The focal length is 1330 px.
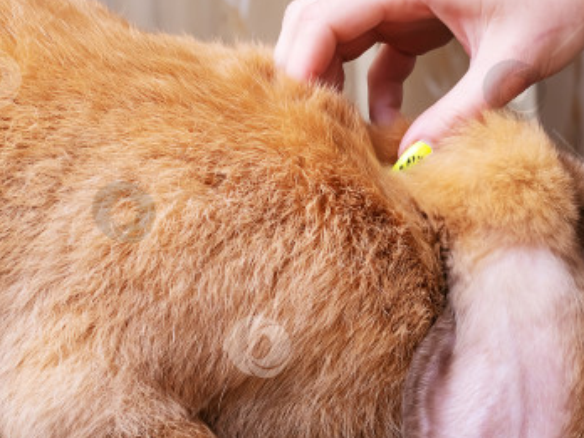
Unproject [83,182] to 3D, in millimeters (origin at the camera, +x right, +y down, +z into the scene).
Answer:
(-153, -27, 985)

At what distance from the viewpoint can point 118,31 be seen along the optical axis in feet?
3.76

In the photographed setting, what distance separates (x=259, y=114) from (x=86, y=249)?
182mm

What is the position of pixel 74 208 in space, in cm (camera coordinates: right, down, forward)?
(-16, -1, 98)

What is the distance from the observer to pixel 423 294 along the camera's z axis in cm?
101

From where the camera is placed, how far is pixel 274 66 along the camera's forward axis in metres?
1.16

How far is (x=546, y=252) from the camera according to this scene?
99cm

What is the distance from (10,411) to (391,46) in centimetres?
57

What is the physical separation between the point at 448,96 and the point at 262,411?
1.06ft

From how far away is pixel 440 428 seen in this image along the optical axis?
933 mm

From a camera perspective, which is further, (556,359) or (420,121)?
(420,121)

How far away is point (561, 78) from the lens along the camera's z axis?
429cm

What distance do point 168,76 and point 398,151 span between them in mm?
219

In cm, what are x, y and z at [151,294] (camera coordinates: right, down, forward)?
(-10, 5, 96)

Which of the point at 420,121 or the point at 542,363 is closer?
the point at 542,363

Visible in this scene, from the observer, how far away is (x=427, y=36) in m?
1.32

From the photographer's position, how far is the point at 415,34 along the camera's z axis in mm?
1309

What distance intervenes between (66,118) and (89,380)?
0.20 meters

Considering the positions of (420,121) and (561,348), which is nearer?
(561,348)

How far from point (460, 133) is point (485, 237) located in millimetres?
122

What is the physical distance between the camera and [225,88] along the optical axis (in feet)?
3.51
